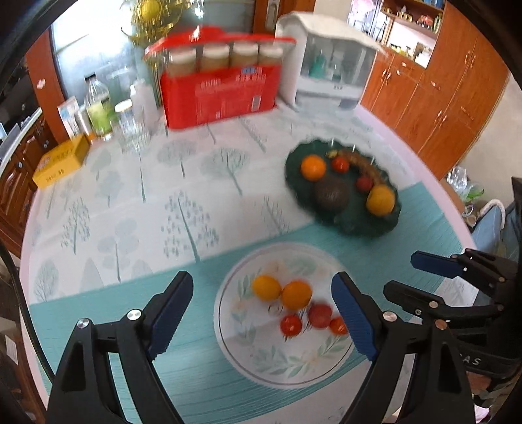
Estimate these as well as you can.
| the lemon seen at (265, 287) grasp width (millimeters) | 36 |
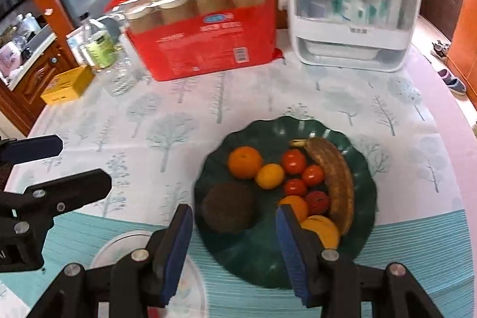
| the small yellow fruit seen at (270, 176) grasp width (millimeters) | 37 |
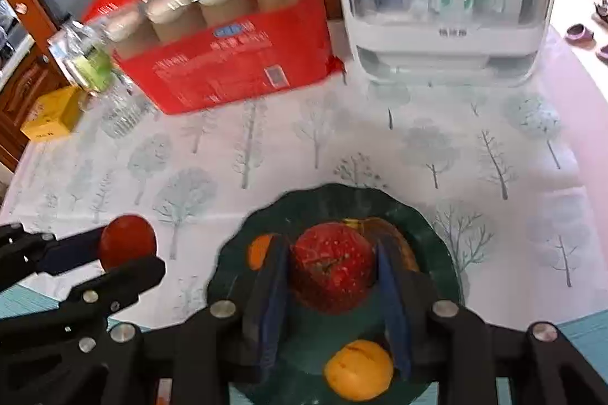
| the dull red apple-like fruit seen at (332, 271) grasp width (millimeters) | 29 |
